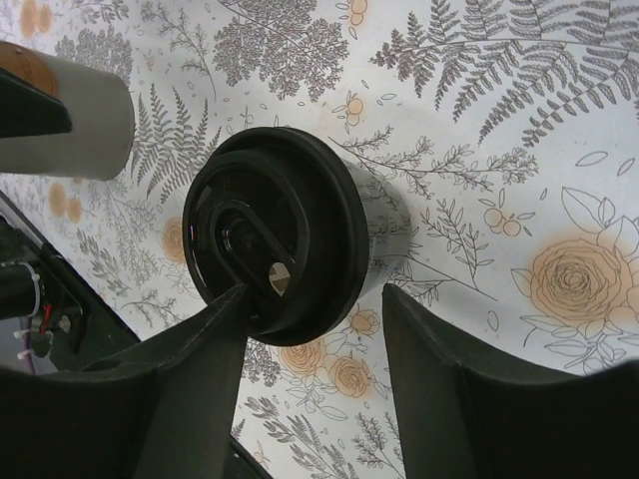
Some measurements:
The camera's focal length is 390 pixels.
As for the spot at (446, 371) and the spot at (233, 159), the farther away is the spot at (233, 159).
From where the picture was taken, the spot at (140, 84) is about 35.2 centimeters away.
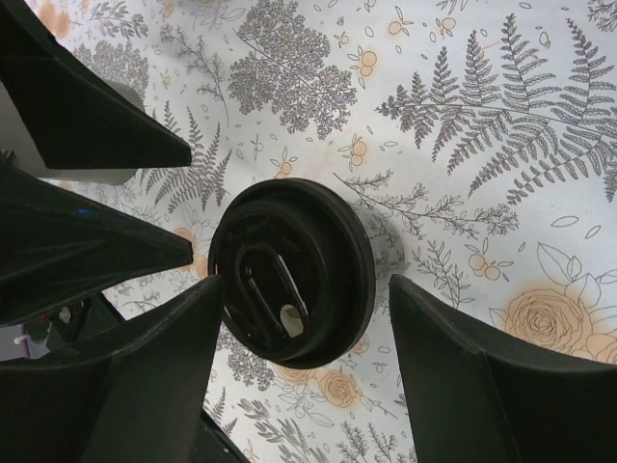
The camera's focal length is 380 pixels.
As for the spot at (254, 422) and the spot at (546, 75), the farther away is the spot at (254, 422).
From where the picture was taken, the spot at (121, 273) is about 16.0 centimeters away.
